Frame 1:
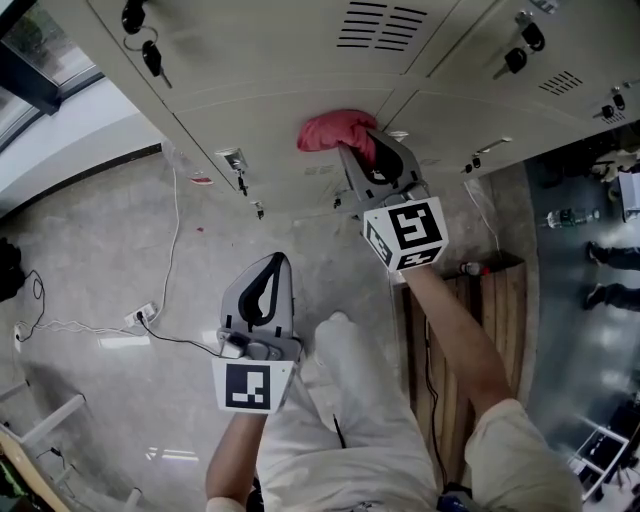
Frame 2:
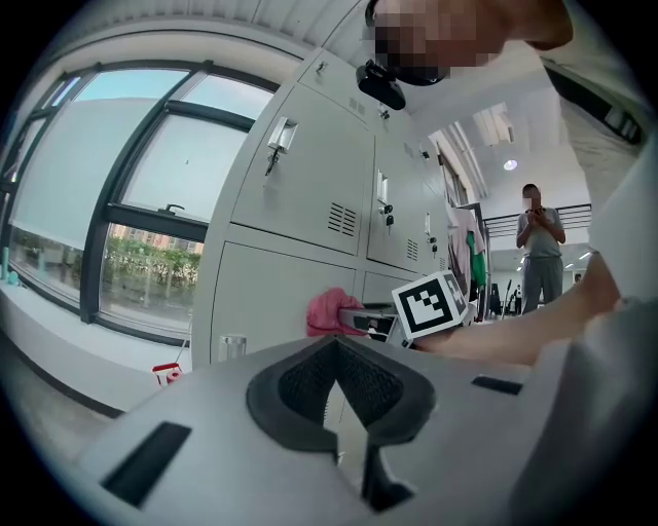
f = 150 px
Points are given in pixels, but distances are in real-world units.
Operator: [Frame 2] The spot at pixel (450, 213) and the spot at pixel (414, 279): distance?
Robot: 1.278 m
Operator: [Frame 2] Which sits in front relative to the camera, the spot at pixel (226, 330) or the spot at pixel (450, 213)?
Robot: the spot at pixel (226, 330)
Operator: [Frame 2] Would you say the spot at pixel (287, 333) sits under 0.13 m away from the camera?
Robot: no
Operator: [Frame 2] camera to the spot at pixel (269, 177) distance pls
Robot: 0.251 m
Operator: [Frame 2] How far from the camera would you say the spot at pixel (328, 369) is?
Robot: 0.092 m
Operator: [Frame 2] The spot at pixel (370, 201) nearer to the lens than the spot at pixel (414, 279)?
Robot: yes
